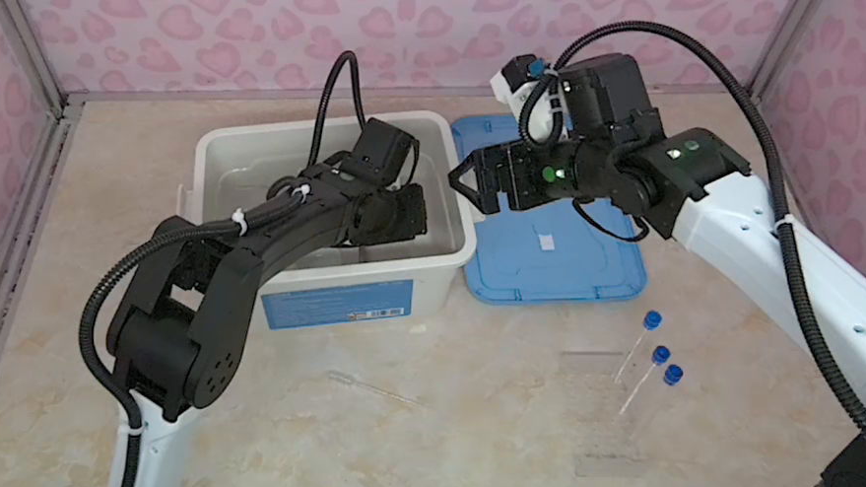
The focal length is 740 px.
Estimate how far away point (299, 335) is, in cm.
95.5
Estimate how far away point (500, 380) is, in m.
0.917
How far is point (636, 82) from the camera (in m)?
0.619
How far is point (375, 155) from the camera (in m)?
0.817
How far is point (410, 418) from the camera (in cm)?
88.9
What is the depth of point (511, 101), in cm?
73.4
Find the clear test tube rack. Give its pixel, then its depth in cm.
(636, 386), 83.2 cm
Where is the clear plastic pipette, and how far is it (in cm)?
(336, 375), 92.4 cm
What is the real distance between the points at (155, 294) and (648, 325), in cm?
52.5
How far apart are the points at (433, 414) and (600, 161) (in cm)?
41.5
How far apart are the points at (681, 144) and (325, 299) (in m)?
0.464
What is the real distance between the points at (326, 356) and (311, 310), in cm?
7.8
